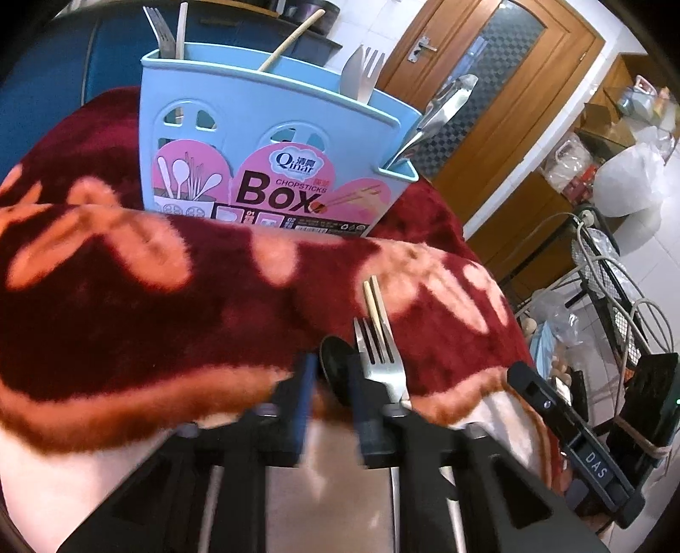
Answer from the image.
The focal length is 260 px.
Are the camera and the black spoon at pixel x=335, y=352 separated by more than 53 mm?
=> Yes
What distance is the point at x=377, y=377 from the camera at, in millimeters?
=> I'd say 128 mm.
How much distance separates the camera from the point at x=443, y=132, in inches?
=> It's 44.0 in away.
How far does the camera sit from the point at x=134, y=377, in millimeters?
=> I'd say 85 mm.
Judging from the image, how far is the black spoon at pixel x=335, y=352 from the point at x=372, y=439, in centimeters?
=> ~5.8 cm
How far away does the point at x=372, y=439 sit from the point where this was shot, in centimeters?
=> 6.9 cm from the camera.
